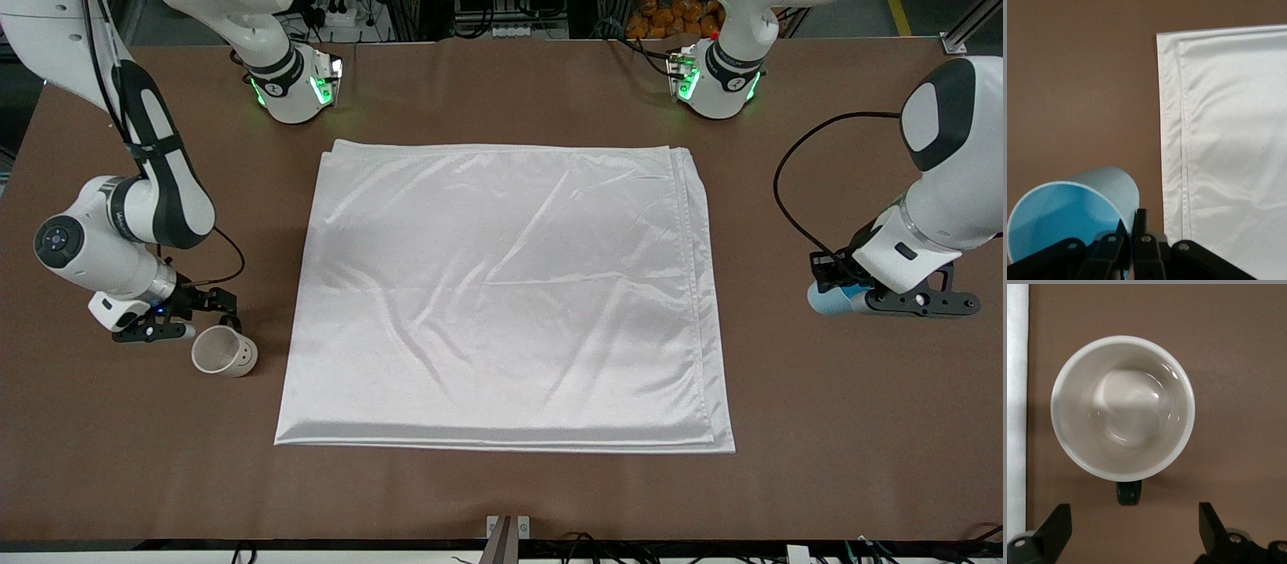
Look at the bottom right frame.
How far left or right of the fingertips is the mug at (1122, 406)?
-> left by 1.7 centimeters
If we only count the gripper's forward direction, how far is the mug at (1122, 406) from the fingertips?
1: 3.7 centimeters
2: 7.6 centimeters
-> 2
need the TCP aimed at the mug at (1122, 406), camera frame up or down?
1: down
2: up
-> 2
